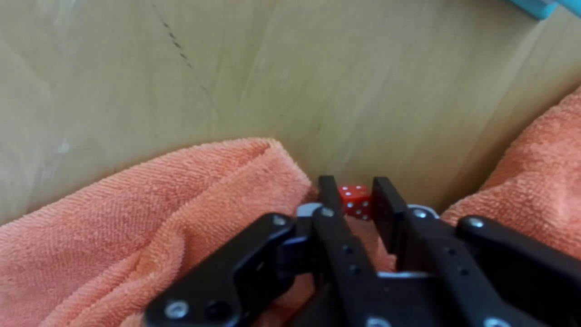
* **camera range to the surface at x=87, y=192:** 15.8 cm
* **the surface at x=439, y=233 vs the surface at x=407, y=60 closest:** The surface at x=439, y=233
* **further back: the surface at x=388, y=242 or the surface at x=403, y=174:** The surface at x=403, y=174
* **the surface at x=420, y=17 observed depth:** 15.5 cm
